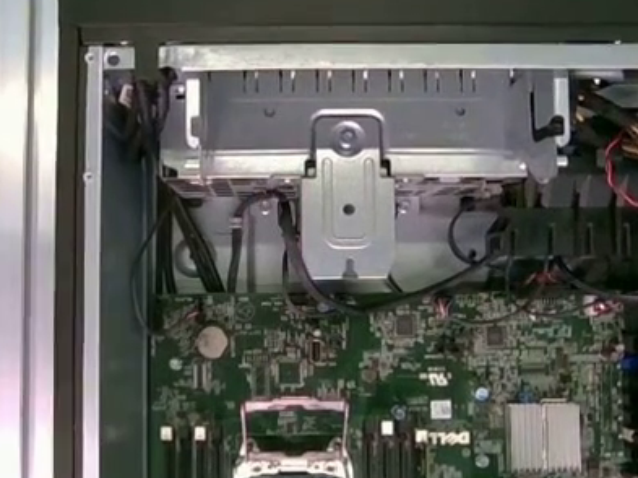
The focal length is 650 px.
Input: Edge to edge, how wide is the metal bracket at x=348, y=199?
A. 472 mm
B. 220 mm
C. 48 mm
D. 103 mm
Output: C.
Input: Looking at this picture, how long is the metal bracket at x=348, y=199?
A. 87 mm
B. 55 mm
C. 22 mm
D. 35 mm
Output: A.
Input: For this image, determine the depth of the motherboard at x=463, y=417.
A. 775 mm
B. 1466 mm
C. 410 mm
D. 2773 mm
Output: C.
